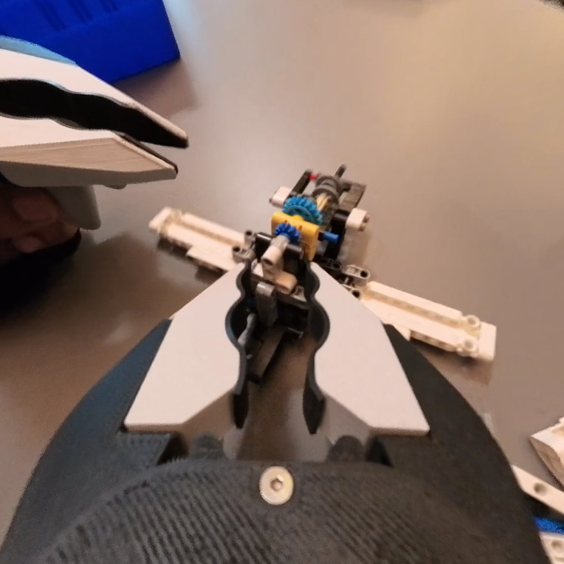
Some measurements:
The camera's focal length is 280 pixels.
Relative to the camera, pixel column 50, row 200 is deeper than pixel column 213, row 361 by 6 centimeters.
Relative to the camera, pixel column 157, row 514 sits at a depth of 4 centimeters.
Looking at pixel column 129, row 343 and pixel column 464, row 93, the camera sits closer to pixel column 129, row 343.
In camera coordinates, pixel column 82, row 76 has a depth of 13 centimeters.
Straight-line distance, pixel column 157, row 514 to pixel column 50, row 200: 15 centimeters.
